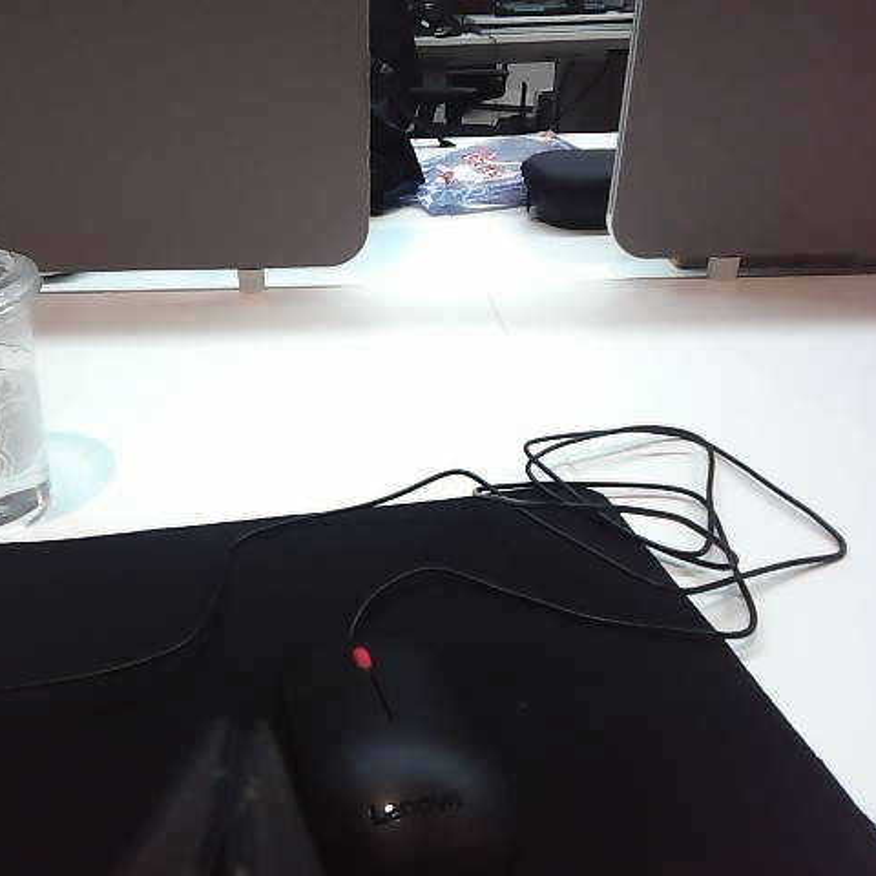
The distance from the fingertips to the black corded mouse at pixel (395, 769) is 15.9 centimeters.
